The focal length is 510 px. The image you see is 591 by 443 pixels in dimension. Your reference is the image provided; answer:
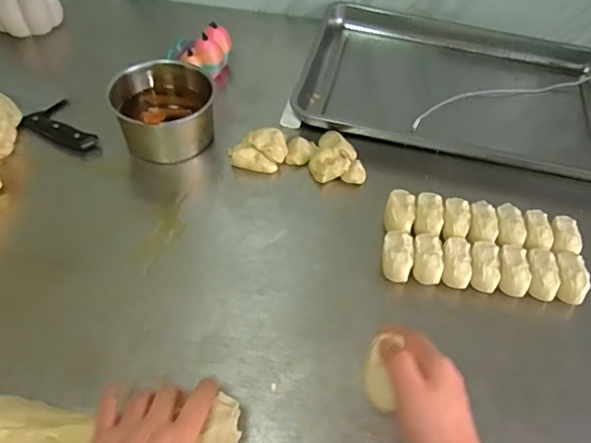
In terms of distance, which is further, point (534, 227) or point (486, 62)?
point (486, 62)

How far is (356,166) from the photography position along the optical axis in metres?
0.82

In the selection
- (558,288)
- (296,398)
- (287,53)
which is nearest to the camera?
(296,398)

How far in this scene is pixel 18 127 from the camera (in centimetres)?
91.6

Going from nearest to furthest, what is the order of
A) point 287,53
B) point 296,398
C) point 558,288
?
point 296,398 < point 558,288 < point 287,53

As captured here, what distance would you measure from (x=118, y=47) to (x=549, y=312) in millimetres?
1076

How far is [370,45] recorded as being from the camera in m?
1.15

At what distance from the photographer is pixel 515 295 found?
0.68m

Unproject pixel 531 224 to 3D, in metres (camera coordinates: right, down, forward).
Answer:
(0.350, 0.004, 0.722)

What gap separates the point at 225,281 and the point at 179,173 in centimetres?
23.6

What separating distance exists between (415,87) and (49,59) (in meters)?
0.81

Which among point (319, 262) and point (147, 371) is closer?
point (147, 371)

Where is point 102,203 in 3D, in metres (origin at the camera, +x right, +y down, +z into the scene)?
(-0.286, -0.028, 0.809)

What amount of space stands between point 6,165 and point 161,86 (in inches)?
10.90

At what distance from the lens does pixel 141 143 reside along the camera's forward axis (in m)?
0.86

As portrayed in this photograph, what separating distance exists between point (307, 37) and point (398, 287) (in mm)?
646

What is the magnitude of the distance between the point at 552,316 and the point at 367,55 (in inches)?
28.76

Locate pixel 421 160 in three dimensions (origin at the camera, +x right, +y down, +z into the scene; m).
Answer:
(0.219, -0.106, 0.864)

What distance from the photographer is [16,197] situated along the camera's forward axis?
0.85 metres

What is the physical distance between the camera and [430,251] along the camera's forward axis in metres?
0.69

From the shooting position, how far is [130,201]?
0.81 metres

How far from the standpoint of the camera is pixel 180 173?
865 millimetres
